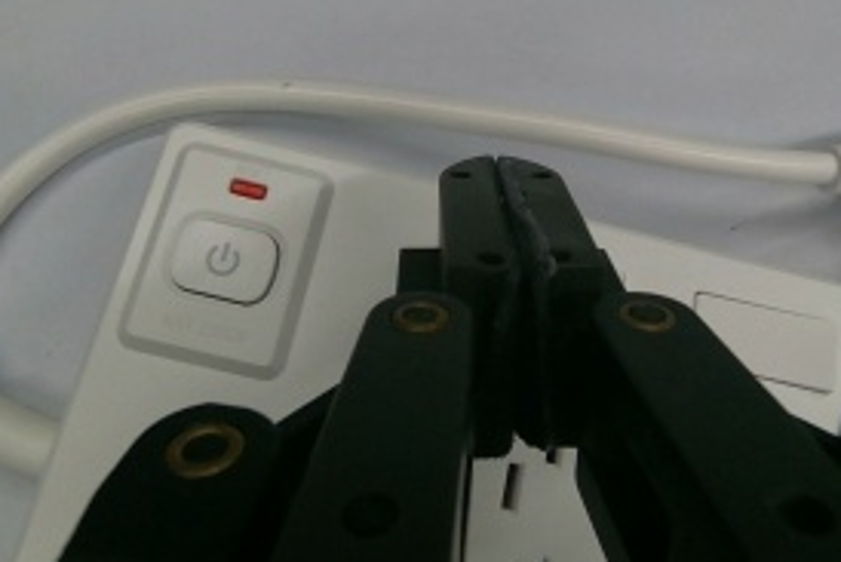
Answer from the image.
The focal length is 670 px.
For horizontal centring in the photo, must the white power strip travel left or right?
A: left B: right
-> B
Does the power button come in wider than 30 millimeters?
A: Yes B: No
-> B
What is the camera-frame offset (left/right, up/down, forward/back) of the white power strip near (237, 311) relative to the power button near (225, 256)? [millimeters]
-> Right by 3 millimeters / down by 10 millimeters / back by 2 millimeters.
